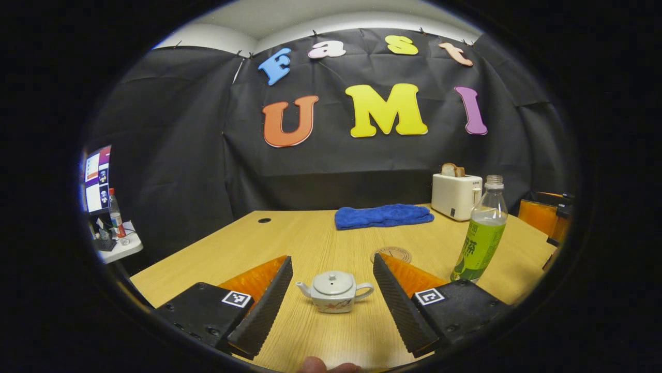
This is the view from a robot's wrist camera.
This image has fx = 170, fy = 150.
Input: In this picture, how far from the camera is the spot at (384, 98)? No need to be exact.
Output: 25 inches
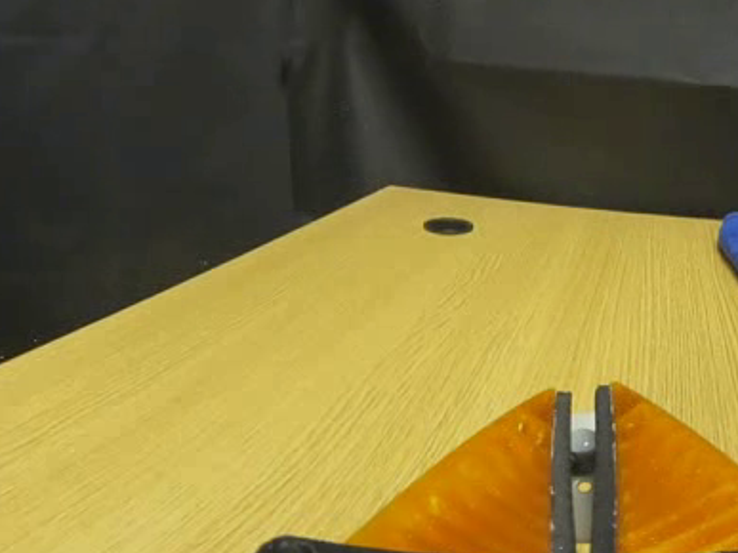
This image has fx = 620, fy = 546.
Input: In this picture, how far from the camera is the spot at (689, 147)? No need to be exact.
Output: 25 inches
